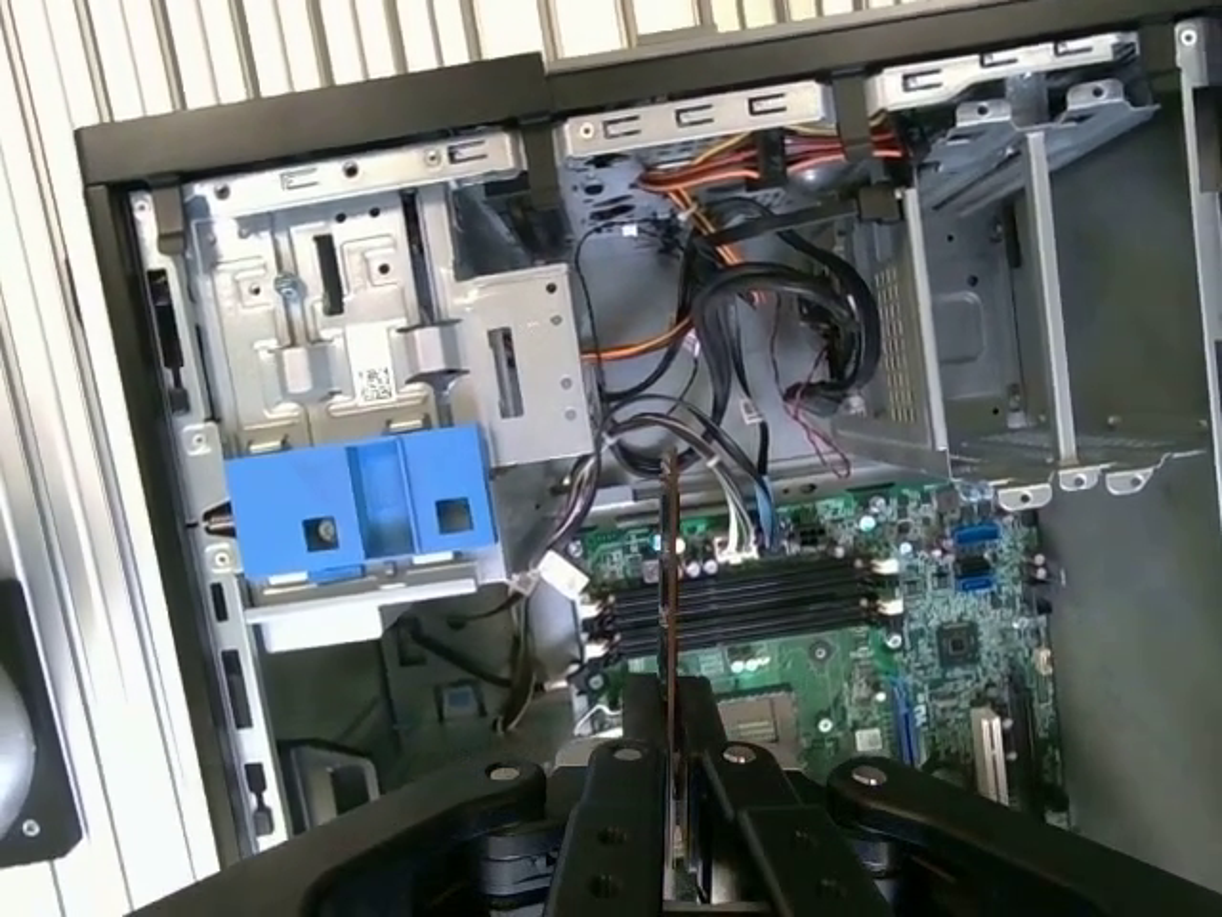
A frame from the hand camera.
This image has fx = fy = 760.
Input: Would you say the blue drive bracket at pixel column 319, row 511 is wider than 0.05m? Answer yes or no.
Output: No.
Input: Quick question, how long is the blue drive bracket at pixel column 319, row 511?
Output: 0.082m.
